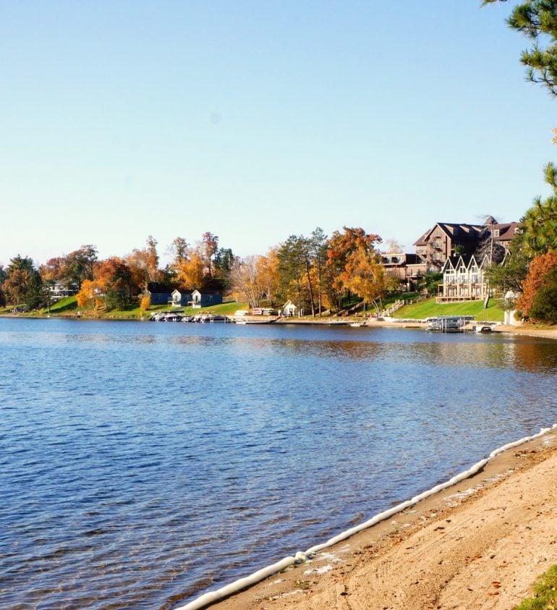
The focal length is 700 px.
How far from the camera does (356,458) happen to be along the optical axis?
2288 cm

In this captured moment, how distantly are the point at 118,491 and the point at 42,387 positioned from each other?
26828mm

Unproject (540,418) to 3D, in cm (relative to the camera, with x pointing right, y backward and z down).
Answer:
(1128, -3023, 488)

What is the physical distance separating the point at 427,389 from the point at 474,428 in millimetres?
13929

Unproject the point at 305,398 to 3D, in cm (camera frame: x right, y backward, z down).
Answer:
(150, -3888, 516)

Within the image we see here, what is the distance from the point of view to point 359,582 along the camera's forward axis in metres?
11.3

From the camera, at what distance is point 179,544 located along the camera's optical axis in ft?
48.9

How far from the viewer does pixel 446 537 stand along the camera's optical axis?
13.1m

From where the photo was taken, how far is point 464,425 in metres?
29.1

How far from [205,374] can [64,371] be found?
455 inches

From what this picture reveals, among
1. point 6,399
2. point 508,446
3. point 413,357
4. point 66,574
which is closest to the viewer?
point 66,574

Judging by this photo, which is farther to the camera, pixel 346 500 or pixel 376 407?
pixel 376 407

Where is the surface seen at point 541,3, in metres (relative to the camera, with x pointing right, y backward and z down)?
(8.62, -23.06, -9.89)

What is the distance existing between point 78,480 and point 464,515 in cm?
1126

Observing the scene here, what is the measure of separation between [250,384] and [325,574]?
3371cm

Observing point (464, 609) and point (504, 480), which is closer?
point (464, 609)

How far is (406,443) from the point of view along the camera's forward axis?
991 inches

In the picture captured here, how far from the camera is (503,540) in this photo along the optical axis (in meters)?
12.3

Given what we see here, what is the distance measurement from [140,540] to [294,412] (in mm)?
18815

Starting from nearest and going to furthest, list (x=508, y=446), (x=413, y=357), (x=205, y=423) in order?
1. (x=508, y=446)
2. (x=205, y=423)
3. (x=413, y=357)

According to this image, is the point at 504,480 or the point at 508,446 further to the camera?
the point at 508,446

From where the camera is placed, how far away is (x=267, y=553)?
14.3 metres

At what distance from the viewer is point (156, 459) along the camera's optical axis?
22984mm
